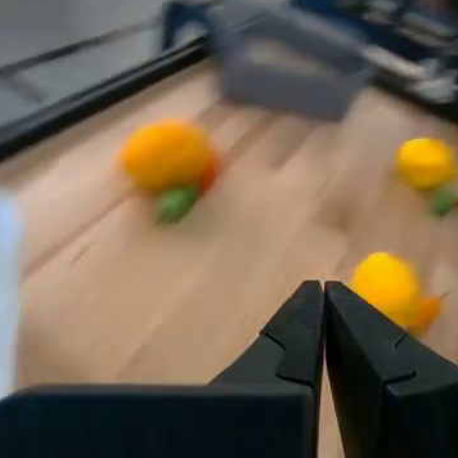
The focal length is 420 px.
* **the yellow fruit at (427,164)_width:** 0.066 m
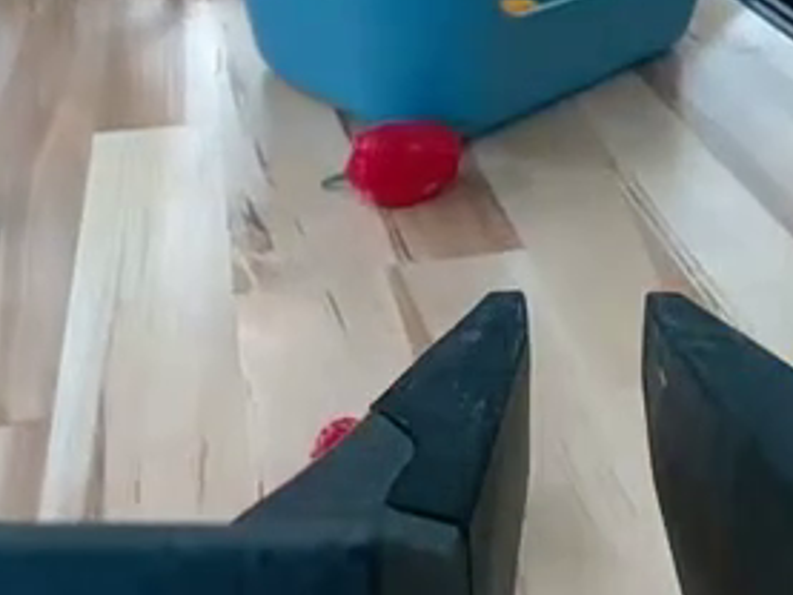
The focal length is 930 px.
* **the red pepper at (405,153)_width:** 0.035 m
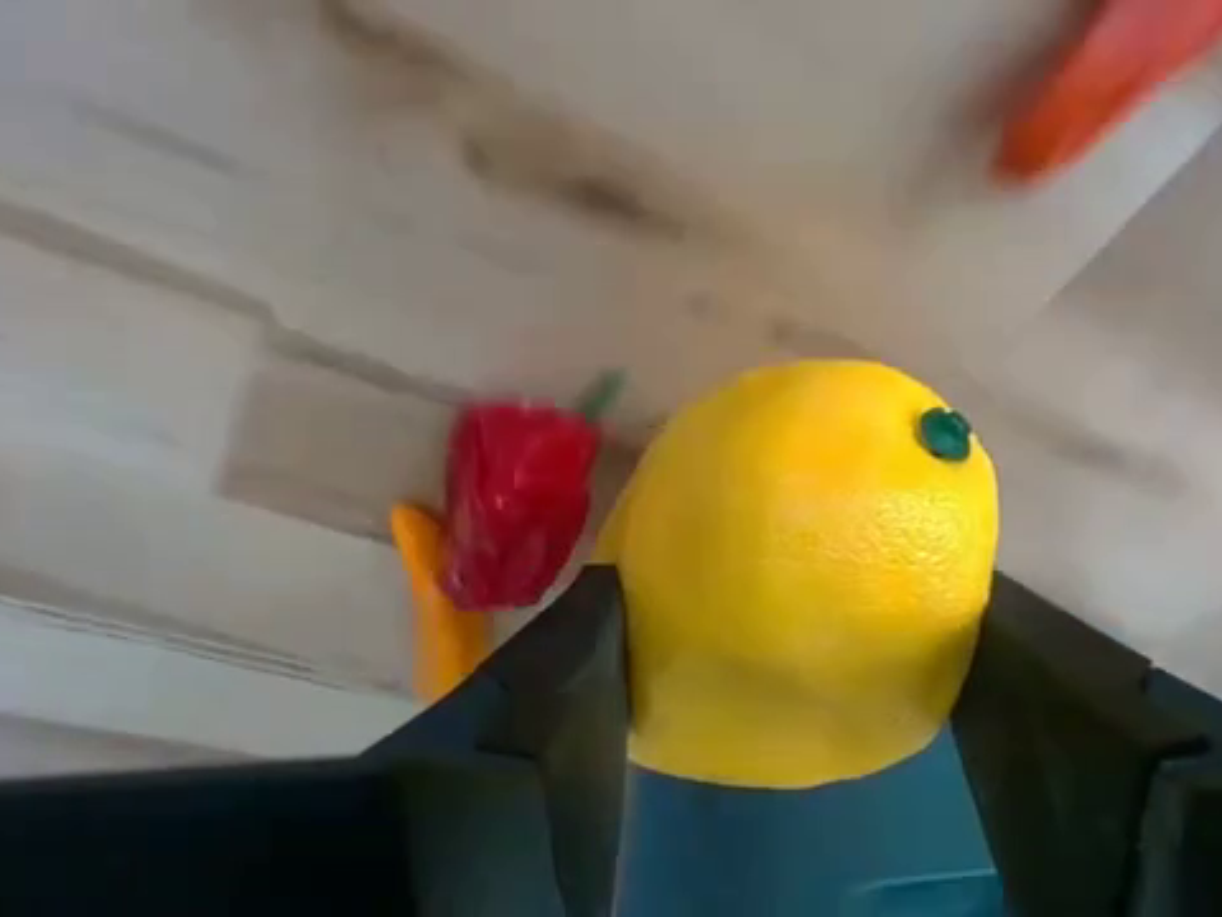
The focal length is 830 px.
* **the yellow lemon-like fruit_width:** 0.042 m
